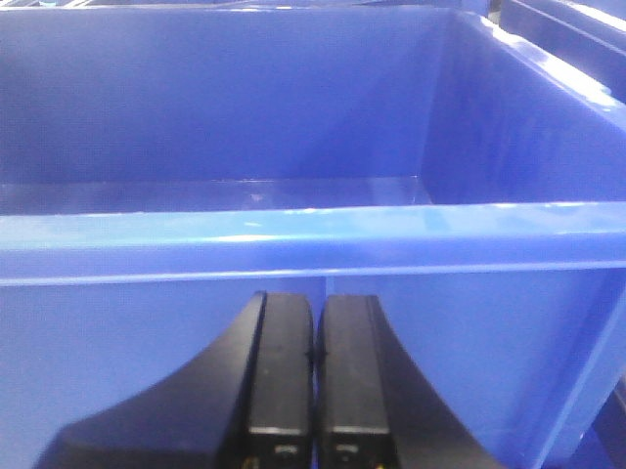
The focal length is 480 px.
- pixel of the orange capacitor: Not found
